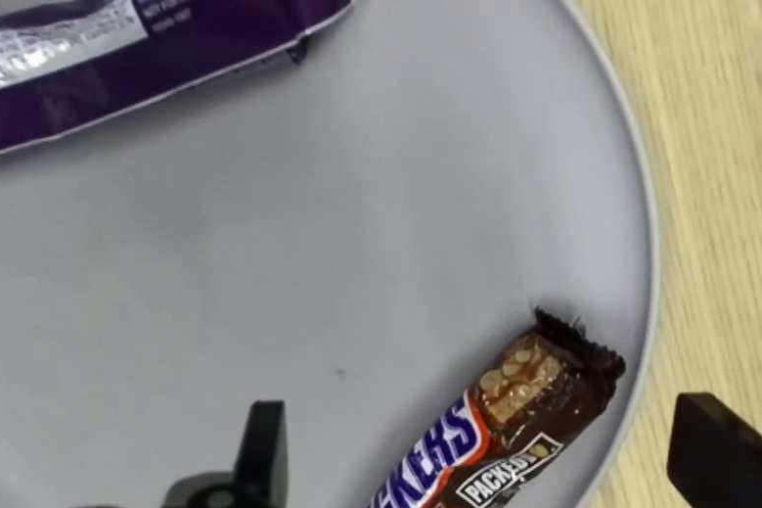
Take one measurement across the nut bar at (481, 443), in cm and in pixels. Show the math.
Physical size ≈ 3.2 cm
Endpoints: (446, 411), (524, 482)
Apparent size = √((524 - 446)² + (482 - 411)²) = 105 px
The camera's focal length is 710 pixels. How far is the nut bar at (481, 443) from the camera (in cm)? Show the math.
Distance from the camera = focal length · physical size / apparent size = 710 · 3.2 / 105 = 21.6 cm
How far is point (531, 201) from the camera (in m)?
0.22
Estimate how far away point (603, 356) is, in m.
0.21
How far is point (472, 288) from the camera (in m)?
0.23
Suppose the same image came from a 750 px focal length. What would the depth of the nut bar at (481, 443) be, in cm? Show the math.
Distance from the camera = focal length · physical size / apparent size = 750 · 3.2 / 105 = 22.9 cm
